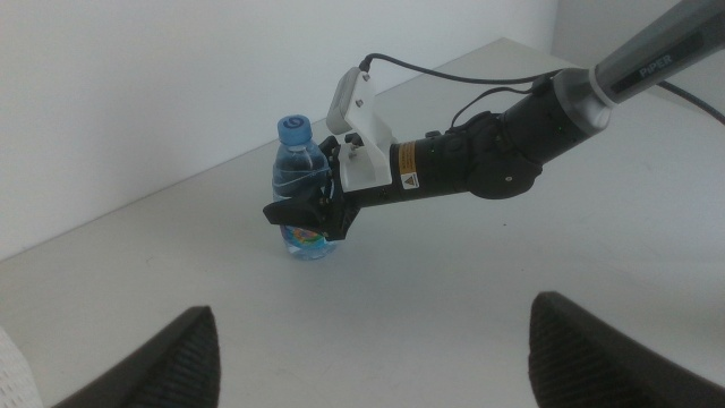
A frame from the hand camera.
Am I, at my fingertips, closer than 55cm to the bottle? Write 1 for yes and 0 for no. -> 1
